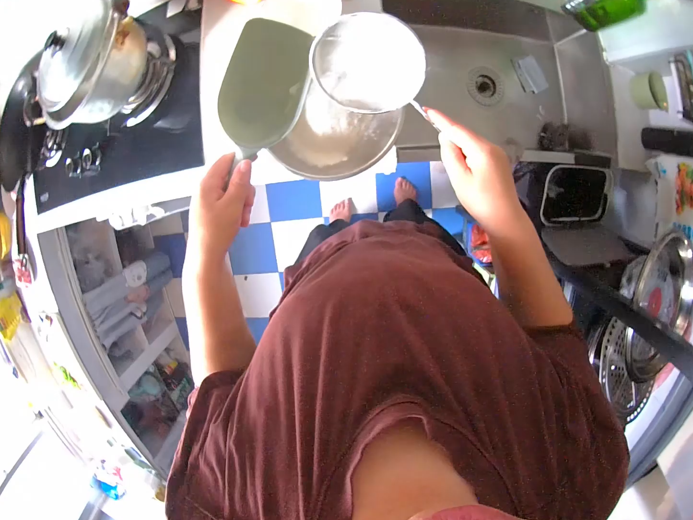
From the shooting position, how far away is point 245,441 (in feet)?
0.59

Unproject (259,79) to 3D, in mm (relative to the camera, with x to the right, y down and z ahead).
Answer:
(-100, -203, 279)

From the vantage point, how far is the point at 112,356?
892 millimetres

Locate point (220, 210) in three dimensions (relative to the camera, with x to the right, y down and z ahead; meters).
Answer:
(-0.134, -0.052, 0.291)

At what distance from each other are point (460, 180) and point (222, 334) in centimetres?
32.3

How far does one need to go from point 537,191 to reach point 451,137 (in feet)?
1.53

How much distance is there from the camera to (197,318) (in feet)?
1.04

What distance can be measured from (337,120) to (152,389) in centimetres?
152.1

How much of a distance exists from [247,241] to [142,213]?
713 mm

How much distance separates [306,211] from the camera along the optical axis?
1266 millimetres

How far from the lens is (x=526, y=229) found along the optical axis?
0.892 ft

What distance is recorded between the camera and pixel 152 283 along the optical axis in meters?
1.28

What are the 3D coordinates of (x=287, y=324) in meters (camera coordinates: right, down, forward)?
(-0.050, 0.055, 0.243)

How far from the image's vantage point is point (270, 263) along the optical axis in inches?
55.30

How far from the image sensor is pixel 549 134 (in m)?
0.62

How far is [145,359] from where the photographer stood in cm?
119.8

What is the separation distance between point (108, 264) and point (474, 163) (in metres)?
1.38

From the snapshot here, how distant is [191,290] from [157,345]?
1400mm
